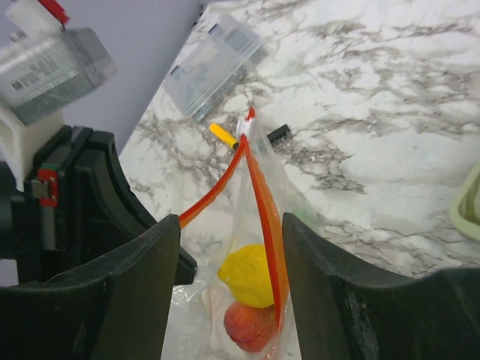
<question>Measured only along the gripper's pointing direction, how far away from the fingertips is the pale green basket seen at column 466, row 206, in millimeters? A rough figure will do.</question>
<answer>64 mm</answer>
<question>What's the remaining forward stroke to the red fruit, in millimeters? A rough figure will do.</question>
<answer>6 mm</answer>
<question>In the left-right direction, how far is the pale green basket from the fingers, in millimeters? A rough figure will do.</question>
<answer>202 mm right</answer>
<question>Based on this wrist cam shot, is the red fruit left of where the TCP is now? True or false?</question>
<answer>False</answer>
